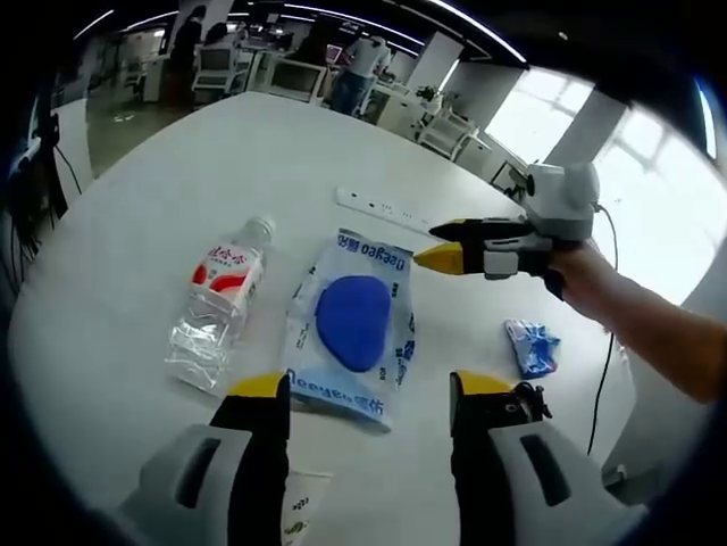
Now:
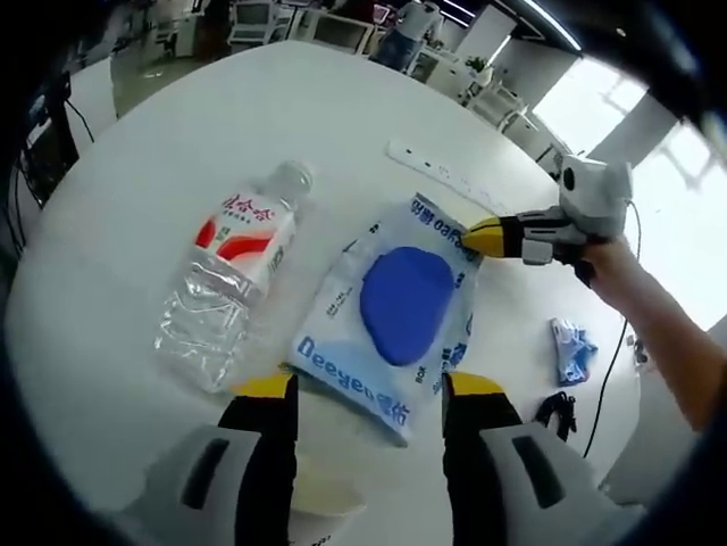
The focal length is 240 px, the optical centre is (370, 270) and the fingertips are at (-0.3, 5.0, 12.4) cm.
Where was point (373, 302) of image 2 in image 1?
[328, 323]
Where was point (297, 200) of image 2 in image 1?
[262, 248]
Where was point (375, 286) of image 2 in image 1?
[328, 312]
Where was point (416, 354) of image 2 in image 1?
[374, 359]
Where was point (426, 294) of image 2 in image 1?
[371, 310]
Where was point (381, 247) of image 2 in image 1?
[323, 283]
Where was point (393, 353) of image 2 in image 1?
[354, 358]
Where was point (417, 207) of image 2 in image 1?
[343, 240]
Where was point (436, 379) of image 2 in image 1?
[396, 374]
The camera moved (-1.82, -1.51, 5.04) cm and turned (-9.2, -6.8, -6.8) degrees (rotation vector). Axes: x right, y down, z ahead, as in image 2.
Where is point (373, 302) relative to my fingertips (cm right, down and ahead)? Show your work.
Match in image 1: (328, 323)
Lens distortion: too large to triangulate
Depth ≈ 17.6 cm
Right of the camera = (x - centre x) * depth / focal length = (373 - 370) * 17.6 / 240 = 0.2 cm
Down from the camera = (y - centre y) * depth / focal length = (302 - 270) * 17.6 / 240 = 2.3 cm
Offset = (right, down, depth) - fingertips = (0.2, 2.3, 17.6) - (-0.3, 5.0, 12.4) = (0.5, -2.7, 5.2) cm
Between the fingers? no
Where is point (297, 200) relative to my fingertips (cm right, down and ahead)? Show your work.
Match in image 1: (262, 248)
Lens distortion: small
With the camera's turn undone = (262, 248) rotated by (9.2, 6.8, 6.8) degrees = (297, 199)
Shift in y = 199 - 200 = -1 px, too small to triangulate
Depth ≈ 15.5 cm
Right of the camera ≈ -5.0 cm
Down from the camera ≈ -4.8 cm
Offset = (right, down, depth) - fingertips = (-5.0, -4.8, 15.5) - (-0.3, 5.0, 12.4) = (-4.7, -9.8, 3.1) cm
Between the fingers? no
